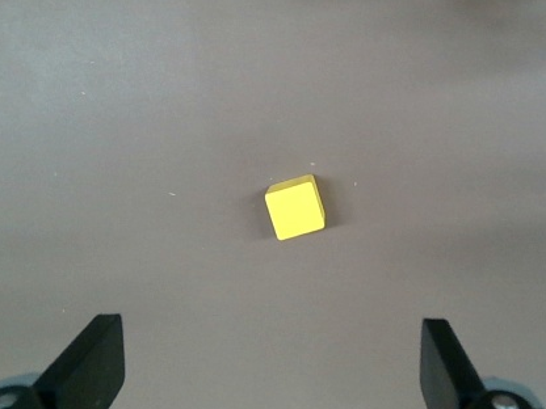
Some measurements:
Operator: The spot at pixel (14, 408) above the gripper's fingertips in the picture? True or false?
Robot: false
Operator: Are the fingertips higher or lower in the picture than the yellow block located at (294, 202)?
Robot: lower
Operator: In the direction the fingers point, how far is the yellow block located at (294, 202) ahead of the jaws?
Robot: 33.2 cm
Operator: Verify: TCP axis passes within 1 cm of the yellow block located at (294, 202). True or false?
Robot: false
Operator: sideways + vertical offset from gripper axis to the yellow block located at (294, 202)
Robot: 0.1 cm to the left and 3.4 cm down
